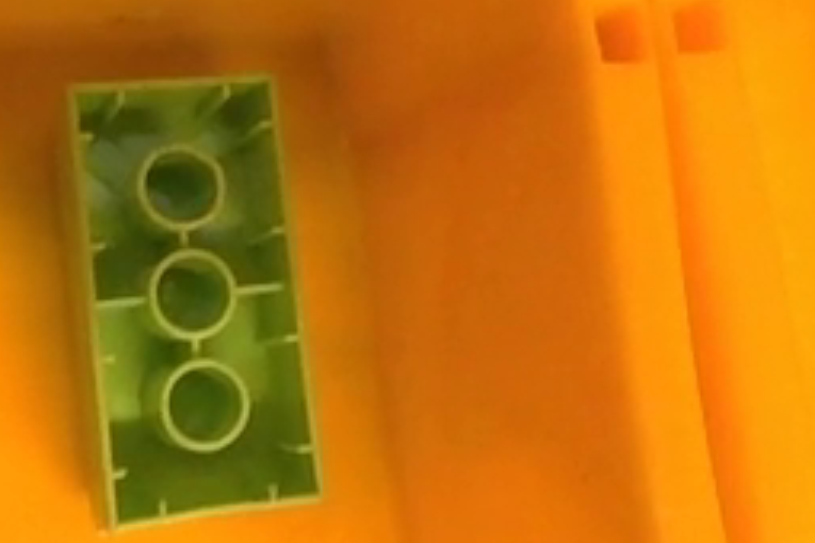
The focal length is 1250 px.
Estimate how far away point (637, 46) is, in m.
0.144
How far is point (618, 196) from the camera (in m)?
0.140
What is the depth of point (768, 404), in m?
0.140
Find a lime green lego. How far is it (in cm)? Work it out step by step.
Location: (190, 285)
Endpoints: (164, 84), (214, 509)
Apparent size = √((214 − 164)² + (509 − 84)²) = 428 px
Actual size ≈ 6.3 cm
Depth = focal length × actual size / apparent size = 1250 × 6.3 / 428 = 18.4 cm
